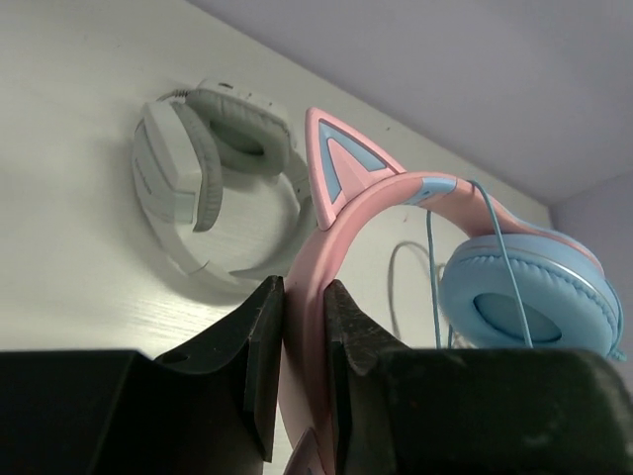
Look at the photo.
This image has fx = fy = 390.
Which one is deeper in the image, the pink headband at pixel <341, 242> or the spot at pixel <524, 297>?
the spot at pixel <524, 297>

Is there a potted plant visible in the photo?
No, there is not.

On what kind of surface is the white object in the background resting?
A plain, white, flat surface

Quick one: depth of the point at <28, 80>?
34.4 centimetres

I want to know how far the point at <270, 295> is from the camera.
12.3 centimetres

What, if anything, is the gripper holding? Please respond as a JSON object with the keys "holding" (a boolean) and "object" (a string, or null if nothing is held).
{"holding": true, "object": "pink and blue headphones with a cat ear"}

Estimate how far from the lens the point at <367, 124> is.
60.3 centimetres

